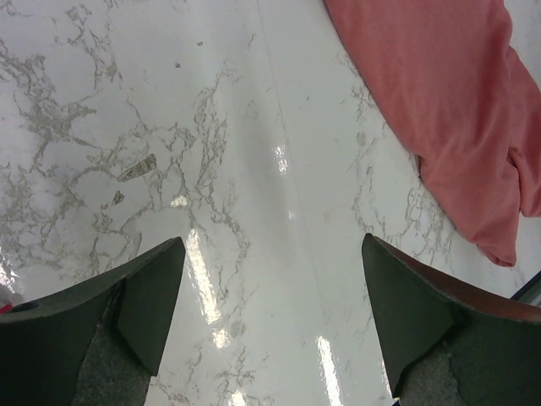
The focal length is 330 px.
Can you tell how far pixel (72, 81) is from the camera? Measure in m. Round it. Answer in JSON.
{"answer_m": 0.18}
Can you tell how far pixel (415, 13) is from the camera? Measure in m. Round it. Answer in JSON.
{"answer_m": 0.32}
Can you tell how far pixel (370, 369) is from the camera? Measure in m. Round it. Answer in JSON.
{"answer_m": 0.33}
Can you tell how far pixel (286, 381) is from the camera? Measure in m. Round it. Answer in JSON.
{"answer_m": 0.27}
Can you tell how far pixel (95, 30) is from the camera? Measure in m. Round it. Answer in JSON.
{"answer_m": 0.19}
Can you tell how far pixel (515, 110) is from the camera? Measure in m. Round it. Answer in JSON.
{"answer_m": 0.39}
